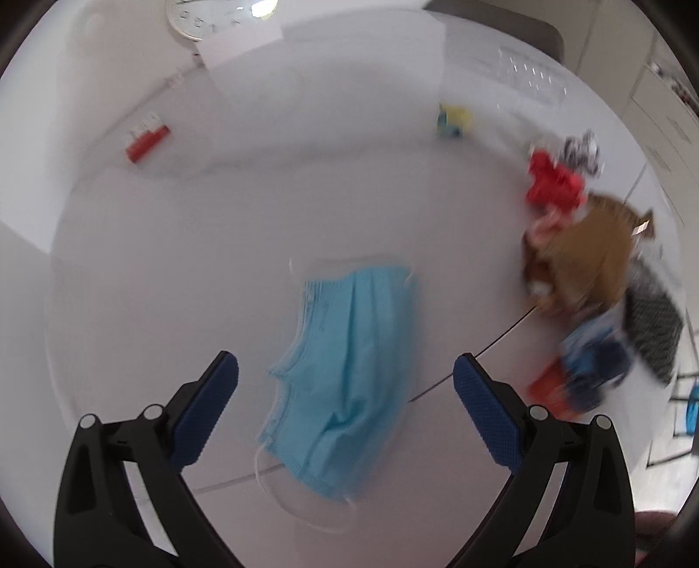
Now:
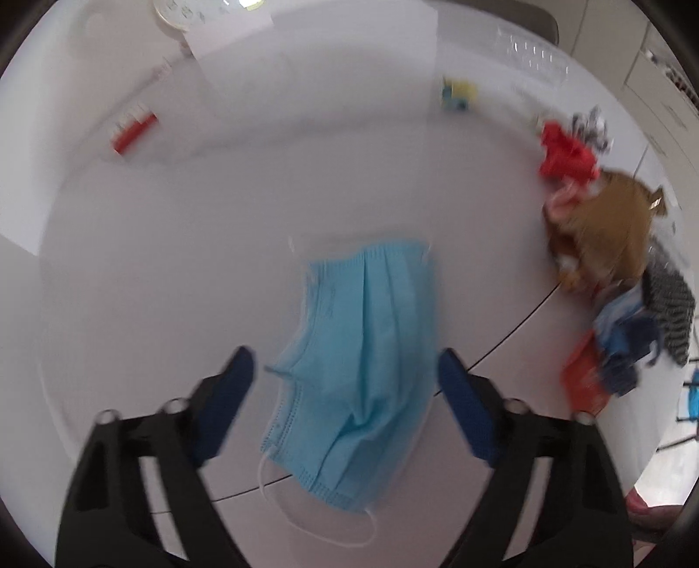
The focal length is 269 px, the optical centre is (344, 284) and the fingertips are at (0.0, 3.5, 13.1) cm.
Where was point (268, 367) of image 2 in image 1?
[268, 370]
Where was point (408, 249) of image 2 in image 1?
[392, 273]
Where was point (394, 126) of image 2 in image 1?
[391, 153]
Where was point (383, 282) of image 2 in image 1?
[368, 302]
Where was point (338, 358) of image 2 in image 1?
[325, 366]
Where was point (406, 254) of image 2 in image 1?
[390, 277]
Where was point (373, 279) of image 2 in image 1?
[360, 299]
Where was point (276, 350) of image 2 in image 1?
[274, 357]
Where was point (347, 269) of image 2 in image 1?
[339, 289]
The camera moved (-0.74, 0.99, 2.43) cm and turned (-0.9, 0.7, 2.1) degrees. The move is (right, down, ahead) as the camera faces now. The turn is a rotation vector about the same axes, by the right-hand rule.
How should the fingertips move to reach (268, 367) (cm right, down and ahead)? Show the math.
Match in image 1: (268, 370)
Lens distortion: small
Corrected for the turn = (268, 370) rotated by (0.9, -0.7, -2.1) degrees = (268, 368)
Disparity in y = 368 − 367 = 1 px, too small to triangulate
Depth ≈ 13.8 cm
Right of the camera ≈ -4.2 cm
Down from the camera ≈ 4.5 cm
From the fingertips = (right, down, depth) − fingertips = (-4.2, 4.5, 13.8) − (0.0, 3.5, 13.1) = (-4.2, 1.0, 0.7) cm
Between the fingers? maybe
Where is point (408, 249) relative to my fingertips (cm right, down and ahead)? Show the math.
Match in image 1: (392, 273)
Lens distortion: small
Corrected for the turn = (392, 273) rotated by (0.9, -0.7, -2.1) degrees = (388, 267)
Disparity in x = 388 − 408 = -20 px
Pixels from centre = 388 − 344 = 44 px
Depth = (focal length × move right − pixels from centre × move ahead) / disparity = (269 × (-0.74) − 44 × 2.43) / (-20) = (-199.06 − 106.92) / (-20) = -305.98 / (-20) = 15.3 cm
Right of the camera = (x − centre x) × depth / focal length = (408 − 344) × 15.3 / 269 = 3.6 cm
Down from the camera = (y − centre y) × depth / focal length = (249 − 284) × 15.3 / 269 = -2.0 cm
From the fingertips = (right, down, depth) − fingertips = (3.6, -2.0, 15.3) − (0.0, 3.5, 13.1) = (3.6, -5.5, 2.2) cm
Between the fingers? no
